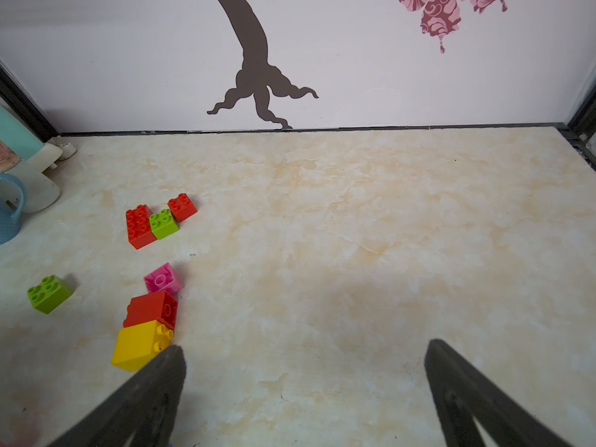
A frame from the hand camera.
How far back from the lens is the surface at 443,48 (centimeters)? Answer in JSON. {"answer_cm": 42.4}
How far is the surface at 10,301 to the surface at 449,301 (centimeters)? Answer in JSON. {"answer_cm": 56.0}
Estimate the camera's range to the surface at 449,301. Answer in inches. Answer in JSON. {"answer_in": 10.9}
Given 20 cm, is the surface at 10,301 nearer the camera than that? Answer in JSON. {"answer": false}
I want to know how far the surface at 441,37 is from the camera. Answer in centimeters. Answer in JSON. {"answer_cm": 41.4}
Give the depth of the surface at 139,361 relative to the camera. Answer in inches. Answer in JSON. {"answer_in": 10.3}
